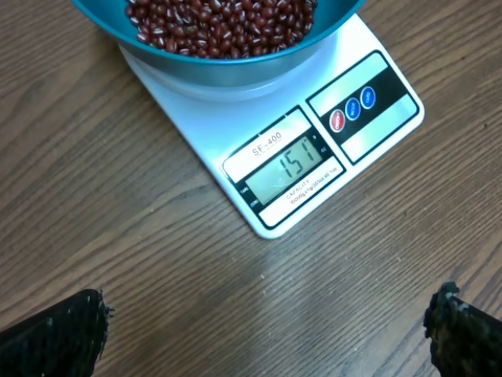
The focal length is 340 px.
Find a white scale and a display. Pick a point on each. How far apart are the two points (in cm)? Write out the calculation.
White scale: pixel (286, 135), depth ≈ 22.7 cm
Display: pixel (295, 161), depth ≈ 22.7 cm
Difference across the image ≈ 1.9 cm
Depth difference = 22.7 - 22.7 = 0.0 cm
Straight-line distance = √(difference across the image² + depth difference²) = √(1.9² + 0.0²) = 1.9 cm
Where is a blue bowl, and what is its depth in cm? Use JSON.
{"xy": [213, 72], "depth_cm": 15.8}
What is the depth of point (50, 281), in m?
0.217
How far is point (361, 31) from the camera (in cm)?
24.2
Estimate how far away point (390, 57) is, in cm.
24.4
